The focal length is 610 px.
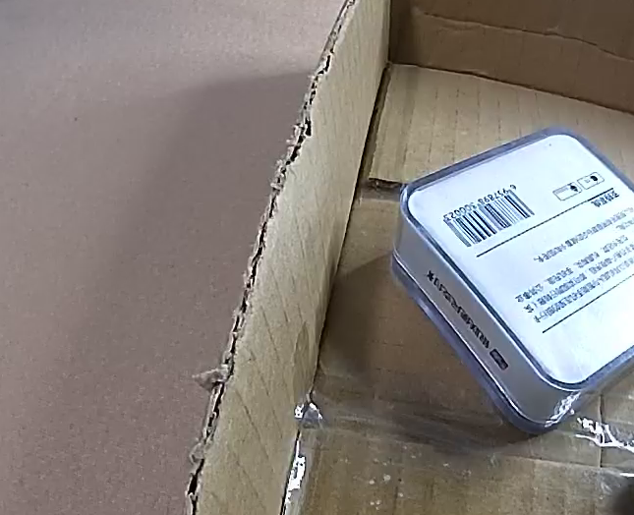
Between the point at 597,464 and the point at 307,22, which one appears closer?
the point at 597,464

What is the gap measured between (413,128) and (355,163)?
0.136 ft

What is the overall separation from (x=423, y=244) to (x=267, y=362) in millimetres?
57

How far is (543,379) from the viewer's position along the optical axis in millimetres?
125

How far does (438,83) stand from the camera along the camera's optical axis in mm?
253

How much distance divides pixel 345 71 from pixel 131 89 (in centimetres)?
13.5

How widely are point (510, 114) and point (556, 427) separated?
0.14m

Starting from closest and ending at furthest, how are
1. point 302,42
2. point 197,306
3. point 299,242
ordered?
point 299,242
point 197,306
point 302,42

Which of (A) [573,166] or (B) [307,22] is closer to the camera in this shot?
(A) [573,166]

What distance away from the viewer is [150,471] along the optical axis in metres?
0.15

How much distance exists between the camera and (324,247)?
0.520 feet

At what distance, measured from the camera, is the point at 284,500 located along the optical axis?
13.5 centimetres

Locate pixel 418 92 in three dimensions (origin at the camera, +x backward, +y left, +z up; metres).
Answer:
(-0.248, -0.042, 0.071)

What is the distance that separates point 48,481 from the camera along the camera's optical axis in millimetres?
147

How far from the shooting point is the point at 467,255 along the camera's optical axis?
143mm

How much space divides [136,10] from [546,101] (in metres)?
0.22

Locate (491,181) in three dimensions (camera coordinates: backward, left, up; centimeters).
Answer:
(-15.7, -4.7, 2.2)

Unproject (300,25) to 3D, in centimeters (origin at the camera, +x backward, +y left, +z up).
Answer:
(-28.7, 0.8, 11.8)

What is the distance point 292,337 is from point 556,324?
0.202ft

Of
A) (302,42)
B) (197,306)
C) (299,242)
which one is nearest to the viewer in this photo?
(299,242)

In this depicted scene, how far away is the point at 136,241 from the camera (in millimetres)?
200

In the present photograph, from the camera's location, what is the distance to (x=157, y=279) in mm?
189

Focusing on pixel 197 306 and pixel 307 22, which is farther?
pixel 307 22
